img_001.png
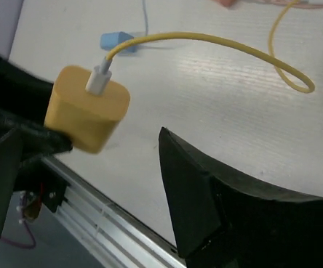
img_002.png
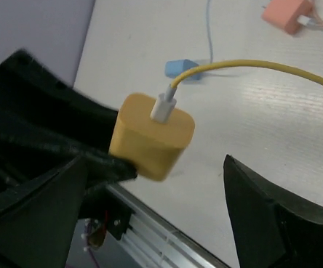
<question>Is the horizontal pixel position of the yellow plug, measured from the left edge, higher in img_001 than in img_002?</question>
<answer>No.</answer>
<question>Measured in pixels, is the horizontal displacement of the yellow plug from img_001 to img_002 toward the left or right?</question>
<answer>Right.</answer>
